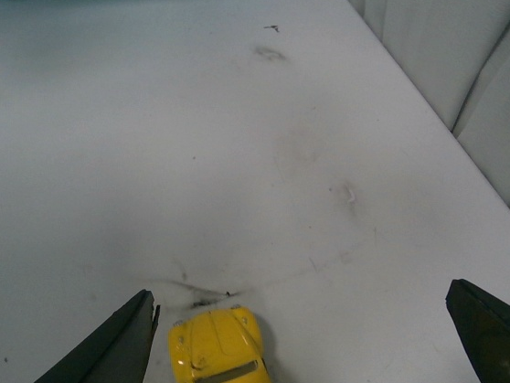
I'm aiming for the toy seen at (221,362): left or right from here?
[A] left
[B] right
[A]
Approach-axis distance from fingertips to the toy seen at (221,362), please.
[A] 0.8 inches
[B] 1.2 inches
[B]
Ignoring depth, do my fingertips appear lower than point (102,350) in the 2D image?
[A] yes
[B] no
[B]
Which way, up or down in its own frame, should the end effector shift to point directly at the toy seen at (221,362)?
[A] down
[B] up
[A]
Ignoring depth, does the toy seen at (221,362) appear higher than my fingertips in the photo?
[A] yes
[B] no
[B]
